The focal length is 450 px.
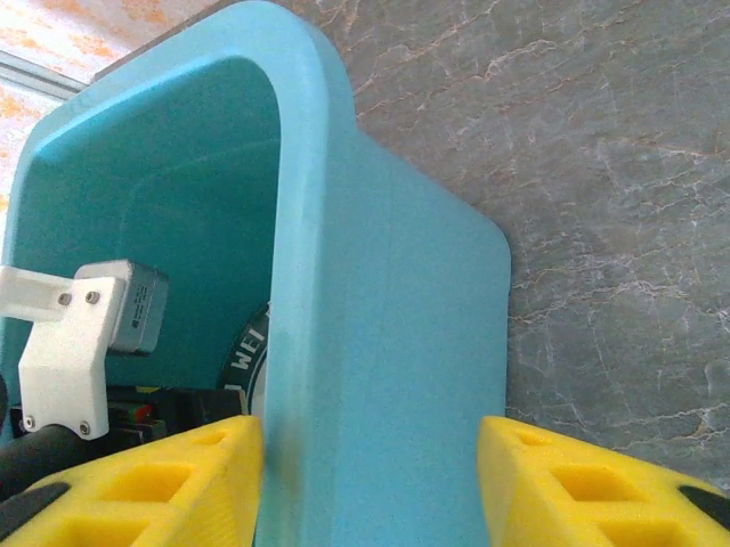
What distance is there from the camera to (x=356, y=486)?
0.132m

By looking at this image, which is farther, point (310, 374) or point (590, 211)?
point (590, 211)

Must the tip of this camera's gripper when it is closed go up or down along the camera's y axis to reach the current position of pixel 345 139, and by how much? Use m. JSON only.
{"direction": "up", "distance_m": 0.069}

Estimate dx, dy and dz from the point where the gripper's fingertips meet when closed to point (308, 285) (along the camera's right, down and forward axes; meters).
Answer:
(-0.014, -0.032, 0.010)

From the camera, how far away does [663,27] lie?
0.216m

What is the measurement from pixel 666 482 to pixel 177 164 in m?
0.233

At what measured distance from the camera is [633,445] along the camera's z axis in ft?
0.685

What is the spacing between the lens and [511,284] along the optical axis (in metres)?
0.251

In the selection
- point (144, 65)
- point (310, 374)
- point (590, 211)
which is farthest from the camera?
point (590, 211)

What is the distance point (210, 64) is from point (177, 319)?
0.188m

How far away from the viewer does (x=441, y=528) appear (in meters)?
0.173

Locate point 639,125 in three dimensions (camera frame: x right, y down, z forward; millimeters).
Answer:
(134, -71, 219)

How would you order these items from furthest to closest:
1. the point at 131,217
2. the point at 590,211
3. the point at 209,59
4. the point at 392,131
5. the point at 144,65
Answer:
the point at 392,131 → the point at 131,217 → the point at 590,211 → the point at 144,65 → the point at 209,59

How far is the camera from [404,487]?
0.153 metres

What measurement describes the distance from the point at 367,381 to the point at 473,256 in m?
0.098

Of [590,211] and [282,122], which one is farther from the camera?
[590,211]

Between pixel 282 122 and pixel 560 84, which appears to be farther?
pixel 560 84

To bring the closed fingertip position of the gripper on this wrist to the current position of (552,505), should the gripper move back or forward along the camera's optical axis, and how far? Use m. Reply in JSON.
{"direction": "back", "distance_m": 0.034}

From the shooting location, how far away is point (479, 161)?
0.270 m

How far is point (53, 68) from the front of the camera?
2.138 ft

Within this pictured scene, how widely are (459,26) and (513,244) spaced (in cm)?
14.9

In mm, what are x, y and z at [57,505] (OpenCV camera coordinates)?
(-41, 31, 59)

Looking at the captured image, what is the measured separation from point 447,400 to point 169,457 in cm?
12.8

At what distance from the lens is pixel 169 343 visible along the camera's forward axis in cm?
28.1

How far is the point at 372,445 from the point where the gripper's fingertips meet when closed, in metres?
0.048

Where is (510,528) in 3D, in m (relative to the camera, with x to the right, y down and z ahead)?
(0.024, 0.043, 0.074)

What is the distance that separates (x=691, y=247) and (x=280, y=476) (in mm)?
204
